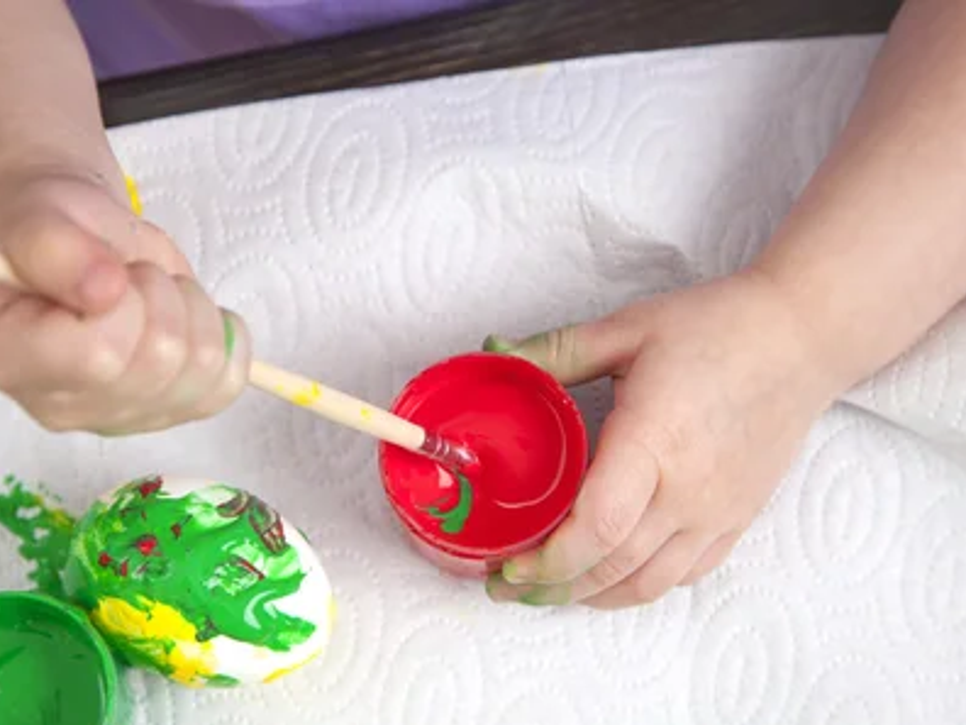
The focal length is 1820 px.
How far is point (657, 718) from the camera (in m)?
0.395
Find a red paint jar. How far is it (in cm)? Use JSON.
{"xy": [503, 450], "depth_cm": 38.6}
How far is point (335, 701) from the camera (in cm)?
39.6
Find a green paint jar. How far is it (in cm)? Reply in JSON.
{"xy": [18, 701], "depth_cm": 38.5}
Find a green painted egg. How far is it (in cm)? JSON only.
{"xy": [201, 582], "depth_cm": 36.3}
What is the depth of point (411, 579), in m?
0.404
